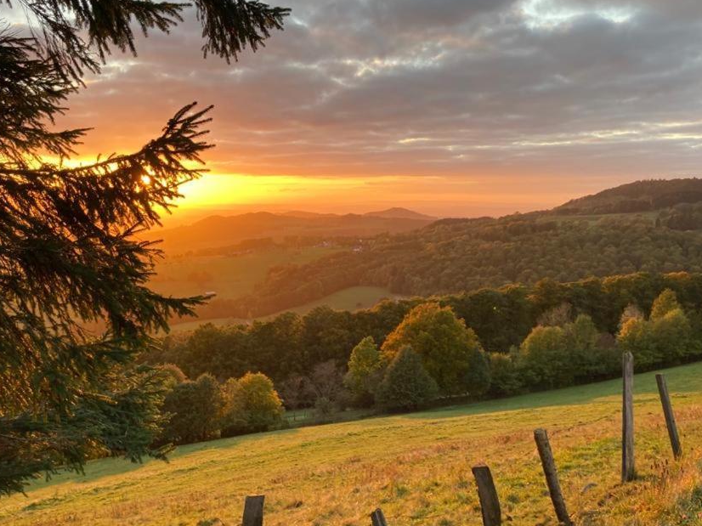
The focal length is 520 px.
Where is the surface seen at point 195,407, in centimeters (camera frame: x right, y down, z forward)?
(-1385, 1275, 4602)

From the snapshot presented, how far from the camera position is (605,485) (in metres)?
10.0

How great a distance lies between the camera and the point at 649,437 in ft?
49.0

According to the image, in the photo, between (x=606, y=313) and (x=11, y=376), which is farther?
(x=606, y=313)

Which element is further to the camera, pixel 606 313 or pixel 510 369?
pixel 606 313

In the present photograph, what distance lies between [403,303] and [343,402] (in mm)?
21475

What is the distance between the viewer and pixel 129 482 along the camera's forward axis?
90.4 feet

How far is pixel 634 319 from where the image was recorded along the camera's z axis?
2485 inches

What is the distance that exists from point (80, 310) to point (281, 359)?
62.9 metres

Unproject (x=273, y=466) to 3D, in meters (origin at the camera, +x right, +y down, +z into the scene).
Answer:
(-3.97, 10.24, 26.60)

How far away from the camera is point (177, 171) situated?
183 inches

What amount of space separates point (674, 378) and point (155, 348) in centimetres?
5028

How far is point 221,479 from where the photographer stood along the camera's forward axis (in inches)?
959

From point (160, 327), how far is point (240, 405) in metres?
46.4

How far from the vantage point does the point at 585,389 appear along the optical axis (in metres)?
51.0

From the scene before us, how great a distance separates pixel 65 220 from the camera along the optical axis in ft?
15.9

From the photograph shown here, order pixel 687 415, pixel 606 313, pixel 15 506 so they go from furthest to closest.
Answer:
pixel 606 313, pixel 15 506, pixel 687 415

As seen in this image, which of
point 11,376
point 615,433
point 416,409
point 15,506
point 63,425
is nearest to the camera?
point 11,376

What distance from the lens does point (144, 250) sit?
5.01 m

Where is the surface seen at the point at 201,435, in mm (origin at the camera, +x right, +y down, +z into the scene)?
(-13706, 15748, 47722)

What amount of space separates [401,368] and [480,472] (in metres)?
45.1

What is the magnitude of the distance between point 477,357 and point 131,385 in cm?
5234

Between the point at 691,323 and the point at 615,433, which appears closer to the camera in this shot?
the point at 615,433
